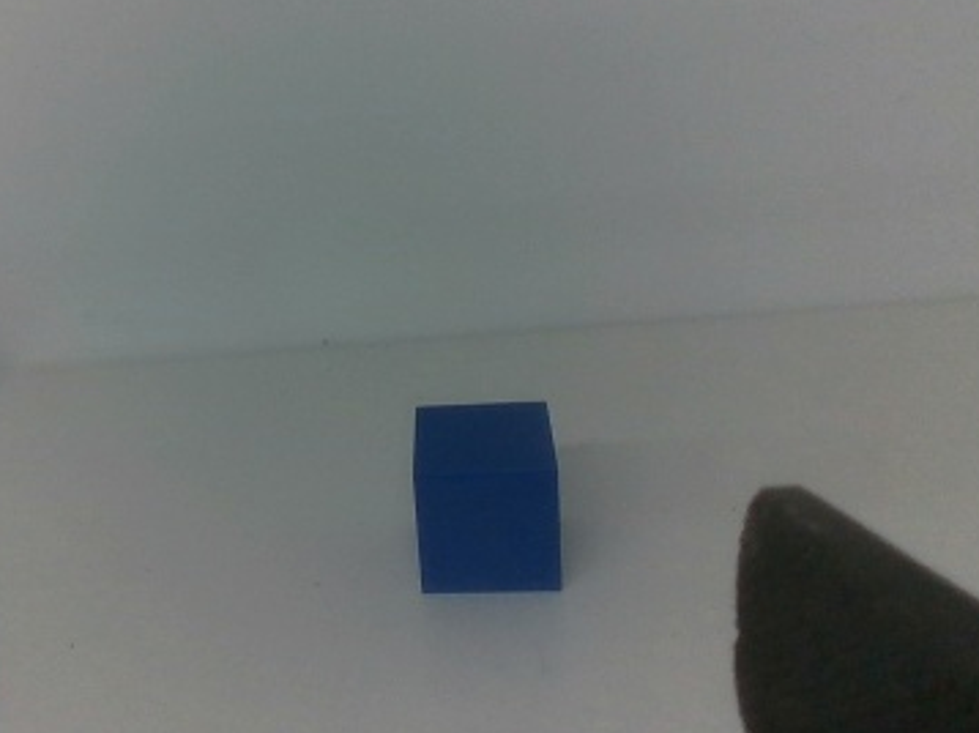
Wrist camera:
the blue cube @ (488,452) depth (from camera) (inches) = 17.3
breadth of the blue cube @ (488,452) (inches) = 1.9
